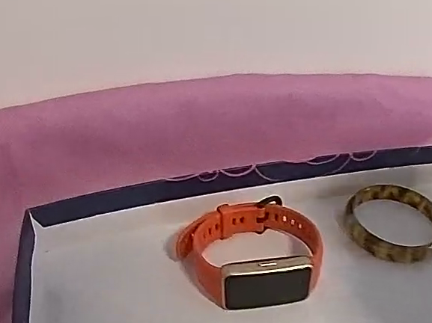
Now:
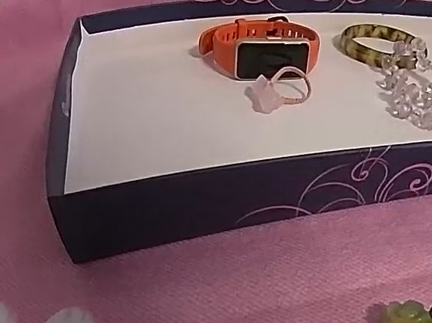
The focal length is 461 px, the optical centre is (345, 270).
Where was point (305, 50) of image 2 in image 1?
[307, 274]
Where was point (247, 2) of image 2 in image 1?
[230, 176]
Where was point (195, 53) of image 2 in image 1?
[172, 253]
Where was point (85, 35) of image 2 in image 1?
[39, 231]
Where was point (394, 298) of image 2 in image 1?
out of view
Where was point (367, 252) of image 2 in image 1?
out of view
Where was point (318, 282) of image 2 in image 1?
out of view
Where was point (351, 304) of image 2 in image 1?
out of view
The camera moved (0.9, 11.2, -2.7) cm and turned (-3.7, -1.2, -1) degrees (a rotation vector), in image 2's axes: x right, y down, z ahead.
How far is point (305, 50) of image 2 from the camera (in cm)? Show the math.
Same point in image 1: (307, 274)
Lens distortion: too large to triangulate
Depth: about 23.9 cm
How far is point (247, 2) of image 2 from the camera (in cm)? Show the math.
Same point in image 1: (230, 176)
Lens distortion: too large to triangulate
Depth: about 26.8 cm
